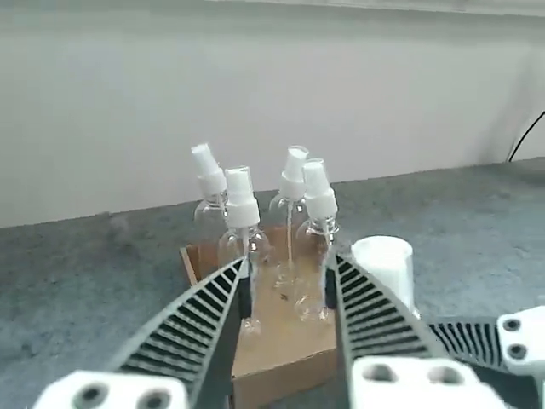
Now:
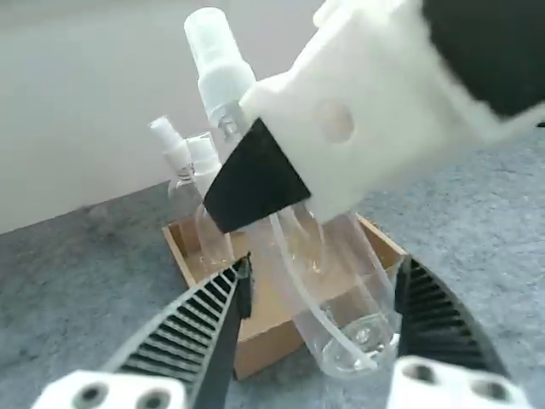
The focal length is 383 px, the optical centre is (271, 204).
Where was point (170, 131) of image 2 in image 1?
[209, 158]
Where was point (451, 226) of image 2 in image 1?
[463, 294]
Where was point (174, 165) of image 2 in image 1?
[205, 190]
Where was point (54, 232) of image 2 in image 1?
[73, 233]
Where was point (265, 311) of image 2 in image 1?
[268, 348]
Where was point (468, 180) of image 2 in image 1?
[484, 251]
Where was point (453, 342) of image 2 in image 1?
on the gripper
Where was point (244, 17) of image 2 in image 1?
[291, 63]
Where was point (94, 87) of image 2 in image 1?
[141, 104]
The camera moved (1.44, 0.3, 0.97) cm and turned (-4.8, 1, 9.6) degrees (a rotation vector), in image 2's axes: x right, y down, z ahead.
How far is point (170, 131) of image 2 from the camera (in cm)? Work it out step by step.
Match in image 1: (209, 158)
Lens distortion: small
Without the rotation = (209, 158) rotated by (4.8, -1, -9.6) degrees = (192, 137)
Disparity in x = 192 - 170 = 22 px
Pixels from centre = 192 - 271 = -79 px
Depth = (focal length * move right - pixels from centre * move ahead) / disparity = (383 * 1.44 - (-79) * 0.97) / 22 = (551.52 - (-76.63)) / 22 = 628.15 / 22 = 28.6 cm
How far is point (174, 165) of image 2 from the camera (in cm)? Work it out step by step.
Match in image 1: (205, 190)
Lens distortion: small
Without the rotation = (205, 190) rotated by (4.8, -1, -9.6) degrees = (194, 170)
Disparity in x = 194 - 174 = 20 px
Pixels from centre = 194 - 271 = -77 px
Depth = (focal length * move right - pixels from centre * move ahead) / disparity = (383 * 1.44 - (-77) * 0.97) / 20 = (551.52 - (-74.69)) / 20 = 626.21 / 20 = 31.3 cm
